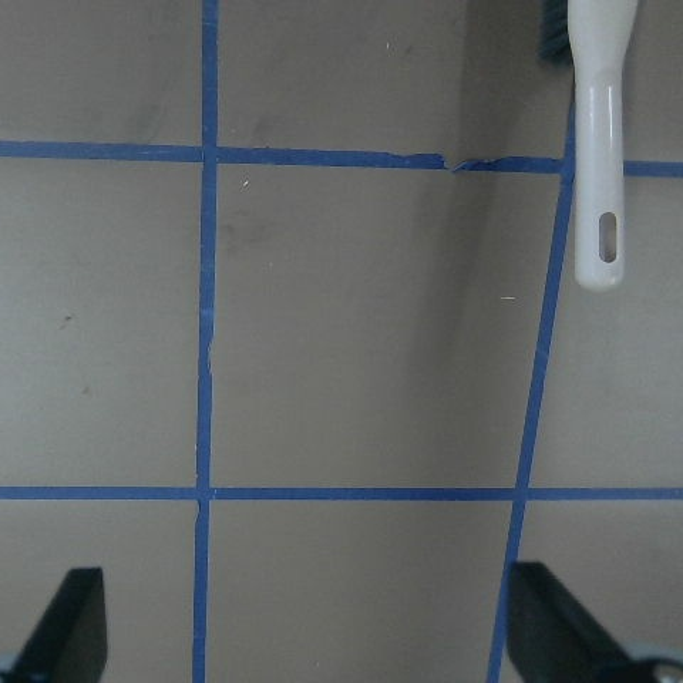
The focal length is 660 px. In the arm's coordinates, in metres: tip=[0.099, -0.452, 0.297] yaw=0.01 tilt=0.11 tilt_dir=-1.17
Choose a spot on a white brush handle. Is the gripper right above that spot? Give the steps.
White brush handle: at (599, 22)
Going straight down, the gripper lands at: (253, 341)
Gap right in the image ≈ 0.191 m
Gap up in the image ≈ 0.189 m
Image right, in the arm's axes = (cos(yaw), sin(yaw)) = (cos(0.01), sin(0.01)) = (1.000, 0.010)
Image up, in the arm's axes = (-sin(yaw), cos(yaw)) = (-0.010, 1.000)
Move = gap right × image right + gap up × image up = 0.191 × (1.000, 0.010) + 0.189 × (-0.010, 1.000) = (0.189, 0.191) m
New position = tip + move = (0.099, -0.452) + (0.189, 0.191) = (0.288, -0.261) m
Length of the move = √(0.189² + 0.191²) = 0.269 m
Lined up (within 0.02 m)? 0.269 ≥ 0.02, so no
